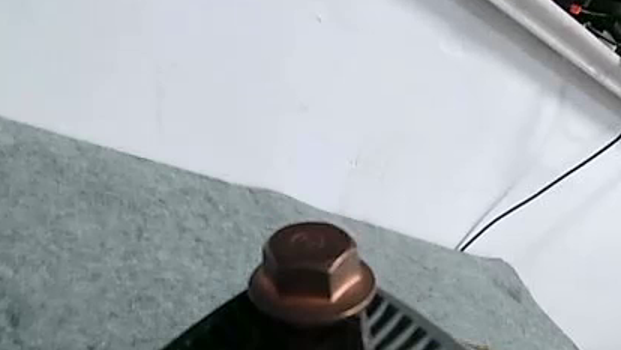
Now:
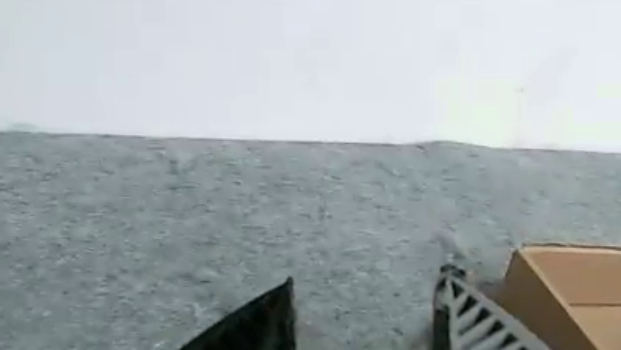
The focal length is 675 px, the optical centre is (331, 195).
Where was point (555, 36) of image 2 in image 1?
[395, 123]
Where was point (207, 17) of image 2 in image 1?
[70, 4]
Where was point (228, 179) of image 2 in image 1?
[48, 175]
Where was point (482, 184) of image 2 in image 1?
hidden
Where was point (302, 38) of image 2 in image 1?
[163, 55]
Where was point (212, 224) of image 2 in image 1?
[18, 218]
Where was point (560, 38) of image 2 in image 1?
[399, 125]
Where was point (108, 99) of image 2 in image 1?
out of view
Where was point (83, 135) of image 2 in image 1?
out of view
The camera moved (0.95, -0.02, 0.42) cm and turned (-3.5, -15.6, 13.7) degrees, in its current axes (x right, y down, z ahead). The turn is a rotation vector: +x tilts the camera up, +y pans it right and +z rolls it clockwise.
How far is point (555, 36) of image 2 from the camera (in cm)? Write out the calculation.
In image 1: (395, 123)
Lens distortion: small
Without the rotation = (395, 123) rotated by (3.5, 15.6, -13.7) degrees = (564, 38)
Parallax in x = 564 − 555 = 9 px, too small to triangulate
Depth by eye ≈ 55.9 cm
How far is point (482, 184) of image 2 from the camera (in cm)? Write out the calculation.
In image 1: hidden, so can't triangulate
Depth by eye ≈ 50.8 cm
